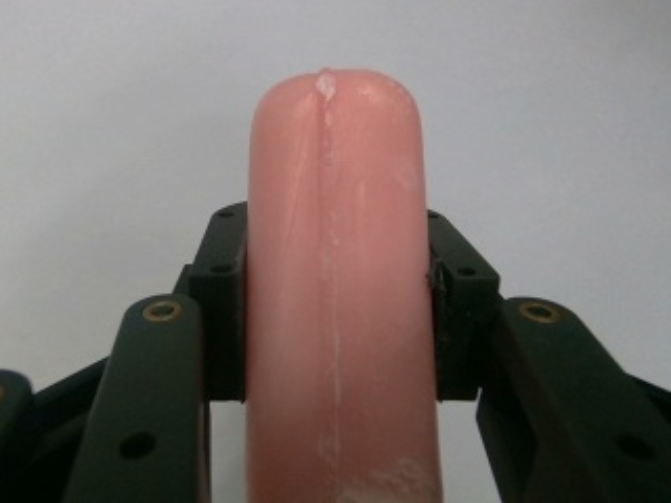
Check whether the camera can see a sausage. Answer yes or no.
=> Yes.
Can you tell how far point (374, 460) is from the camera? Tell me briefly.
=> From where the picture was taken, point (374, 460) is about 2.8 inches away.
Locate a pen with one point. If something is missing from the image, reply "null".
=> null
